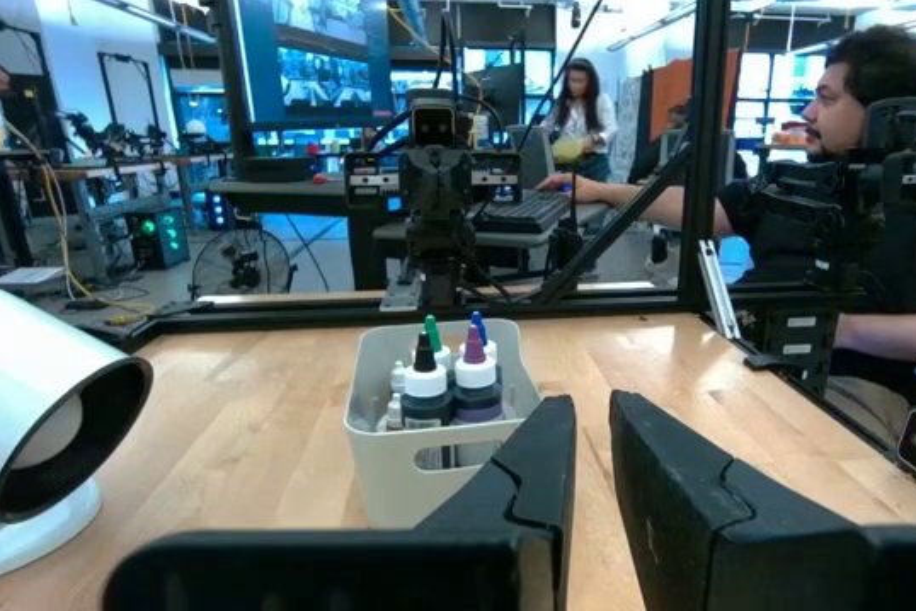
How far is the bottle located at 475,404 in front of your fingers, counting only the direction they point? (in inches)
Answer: About 9.3 inches.
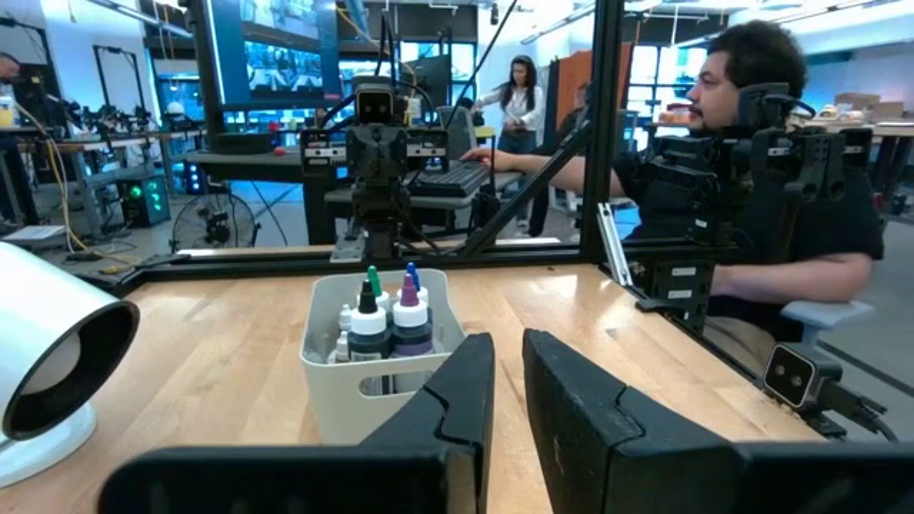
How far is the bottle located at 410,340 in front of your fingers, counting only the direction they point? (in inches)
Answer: About 9.3 inches.
